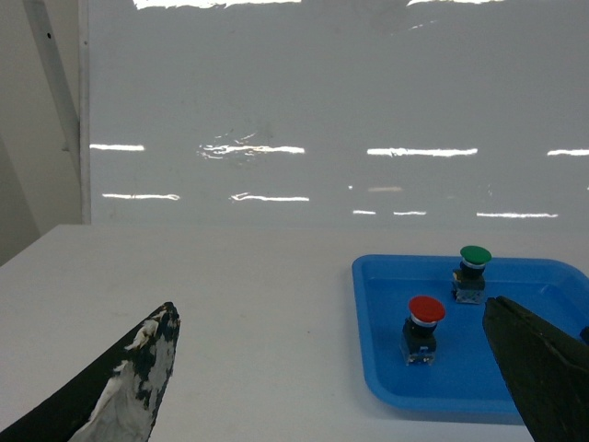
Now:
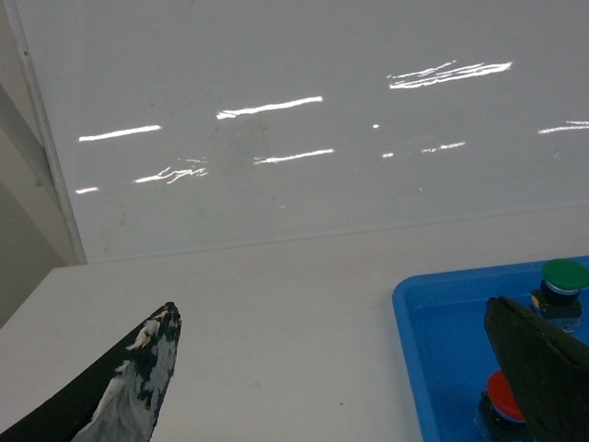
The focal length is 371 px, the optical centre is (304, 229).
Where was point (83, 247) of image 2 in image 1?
[91, 209]
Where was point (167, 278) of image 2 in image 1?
[167, 242]
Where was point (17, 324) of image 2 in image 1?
[26, 259]
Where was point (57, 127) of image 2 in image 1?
[96, 105]
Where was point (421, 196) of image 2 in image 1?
[383, 209]
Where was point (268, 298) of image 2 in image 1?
[253, 264]
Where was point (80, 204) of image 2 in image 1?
[98, 172]
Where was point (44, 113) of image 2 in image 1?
[87, 92]
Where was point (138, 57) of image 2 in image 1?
[179, 63]
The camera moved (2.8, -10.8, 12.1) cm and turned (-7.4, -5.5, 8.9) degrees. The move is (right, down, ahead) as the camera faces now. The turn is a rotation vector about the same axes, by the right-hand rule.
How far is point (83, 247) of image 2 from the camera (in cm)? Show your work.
In image 1: (91, 209)
Lens distortion: small
Without the rotation = (91, 209) rotated by (7.4, 5.5, -8.9) degrees = (130, 192)
Shift in y = 192 - 247 = -55 px
Pixels from centre = 192 - 229 = -37 px
Depth = (focal length * move down - pixels from centre * move ahead) / shift = (371 * (-10.8) - (-37) * 12.1) / (-55) = (-4006.8 - (-447.7)) / (-55) = -3559.1 / (-55) = 64.7 cm
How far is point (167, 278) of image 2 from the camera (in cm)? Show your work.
In image 1: (167, 242)
Lens distortion: small
Without the rotation = (167, 242) rotated by (7.4, 5.5, -8.9) degrees = (206, 212)
Shift in y = 212 - 278 = -66 px
Pixels from centre = 212 - 229 = -17 px
Depth = (focal length * move down - pixels from centre * move ahead) / shift = (371 * (-10.8) - (-17) * 12.1) / (-66) = (-4006.8 - (-205.7)) / (-66) = -3801.1 / (-66) = 57.6 cm
